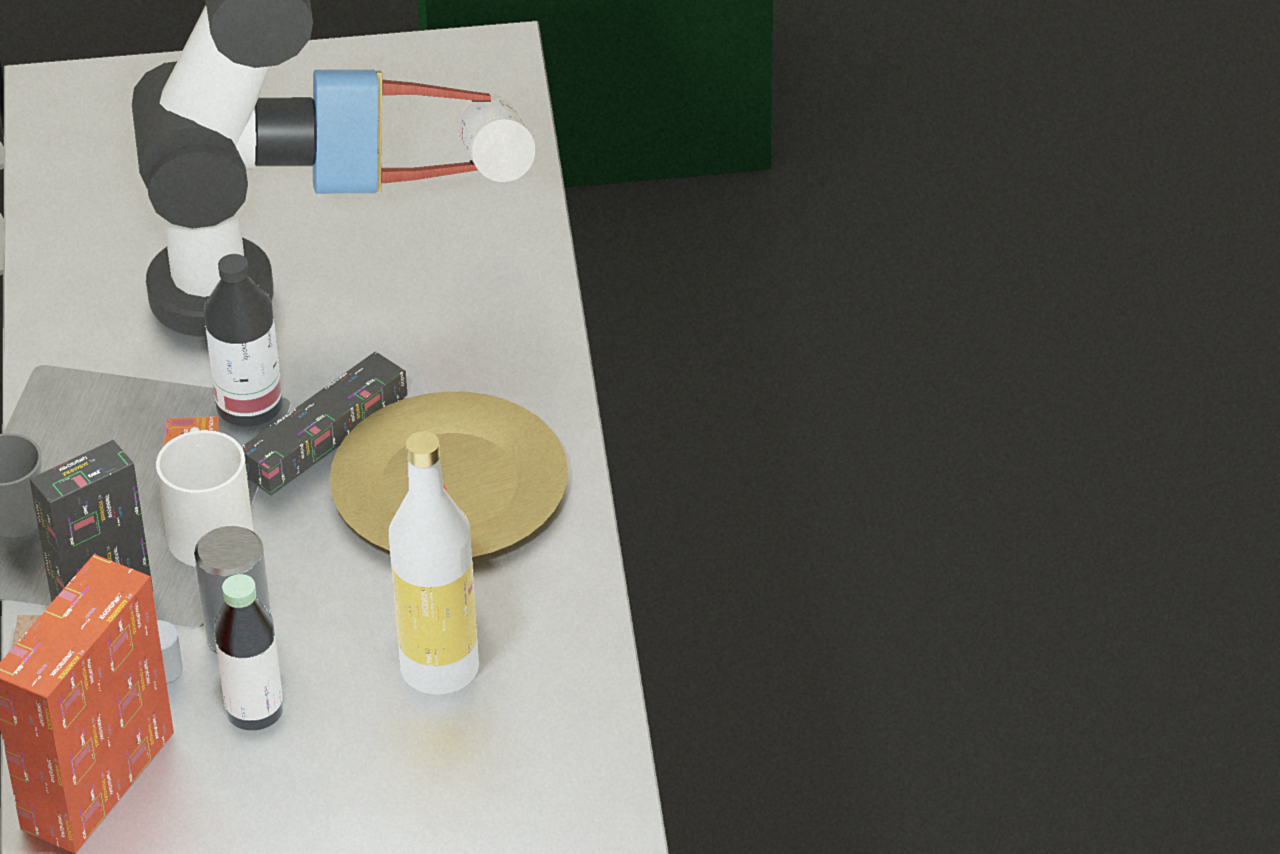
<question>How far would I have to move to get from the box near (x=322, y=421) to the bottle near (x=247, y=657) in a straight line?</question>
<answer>Around 1.3 ft.</answer>
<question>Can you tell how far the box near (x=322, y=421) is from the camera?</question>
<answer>I'd estimate 12.7 ft.</answer>
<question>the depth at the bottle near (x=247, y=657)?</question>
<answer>Depth: 11.7 ft.</answer>
